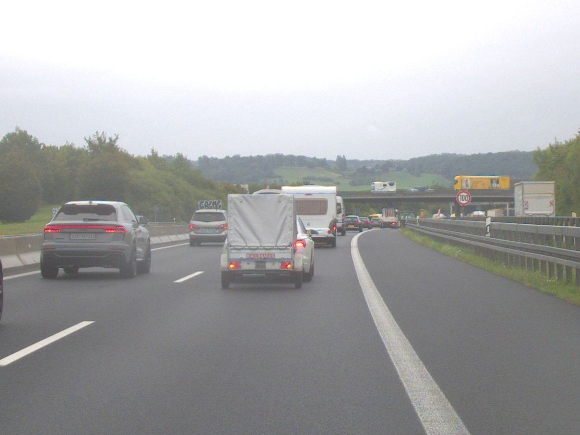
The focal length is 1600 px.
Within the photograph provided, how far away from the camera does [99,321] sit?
21043 millimetres

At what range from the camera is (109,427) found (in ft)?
36.7

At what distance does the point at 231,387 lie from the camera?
13462mm

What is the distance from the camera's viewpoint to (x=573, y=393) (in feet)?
43.5

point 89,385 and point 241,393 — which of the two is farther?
point 89,385

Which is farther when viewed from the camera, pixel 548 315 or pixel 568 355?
pixel 548 315

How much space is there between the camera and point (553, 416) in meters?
11.7

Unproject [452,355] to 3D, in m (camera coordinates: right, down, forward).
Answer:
(1.69, 1.43, 16.54)

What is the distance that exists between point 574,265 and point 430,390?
20.7m

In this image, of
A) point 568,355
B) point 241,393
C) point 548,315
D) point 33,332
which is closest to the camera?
point 241,393

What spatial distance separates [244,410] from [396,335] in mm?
6984

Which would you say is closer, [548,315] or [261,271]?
[548,315]

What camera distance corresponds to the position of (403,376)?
47.1 ft

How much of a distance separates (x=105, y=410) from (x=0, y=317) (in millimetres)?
8205

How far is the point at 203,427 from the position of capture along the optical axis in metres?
11.1

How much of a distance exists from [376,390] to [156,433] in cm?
326

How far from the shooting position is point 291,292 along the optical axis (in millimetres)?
29296

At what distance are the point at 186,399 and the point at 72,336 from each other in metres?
6.17

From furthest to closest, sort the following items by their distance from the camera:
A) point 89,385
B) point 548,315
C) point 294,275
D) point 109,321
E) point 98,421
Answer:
point 294,275
point 548,315
point 109,321
point 89,385
point 98,421

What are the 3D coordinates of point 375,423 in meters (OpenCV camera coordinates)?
(0.61, 1.45, 11.34)

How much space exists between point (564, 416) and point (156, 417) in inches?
118

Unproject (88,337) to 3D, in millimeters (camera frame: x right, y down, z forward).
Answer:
(-2335, 1386, 18613)

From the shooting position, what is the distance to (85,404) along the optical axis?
40.6 feet
